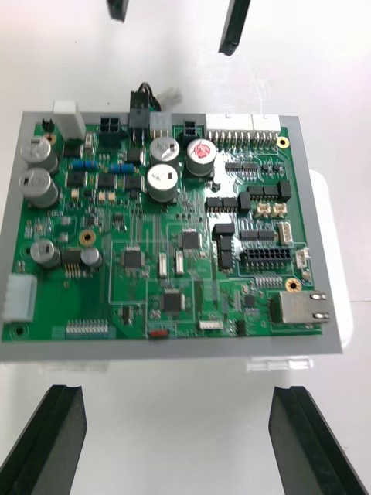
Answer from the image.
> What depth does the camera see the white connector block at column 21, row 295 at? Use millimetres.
156 mm
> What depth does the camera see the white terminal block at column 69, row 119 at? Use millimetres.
180 mm
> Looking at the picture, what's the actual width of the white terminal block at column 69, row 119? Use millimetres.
17 mm
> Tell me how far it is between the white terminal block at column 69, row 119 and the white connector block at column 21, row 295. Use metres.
0.105 m
